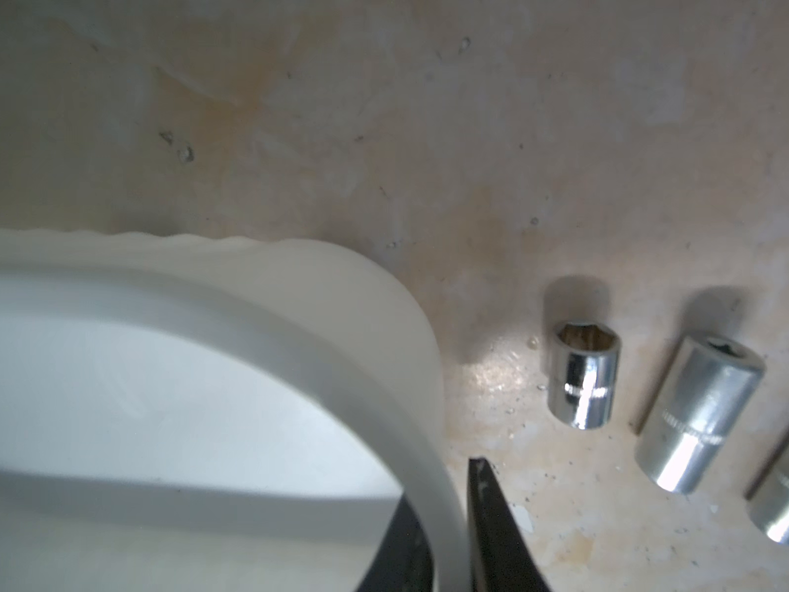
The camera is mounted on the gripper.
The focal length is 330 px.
Question: If the jaws kept going straight ahead, would they pass within 20 millimeters of the short chrome socket?
Answer: no

Question: how far forward must the claw go to be level with the short chrome socket
Answer: 12 millimeters

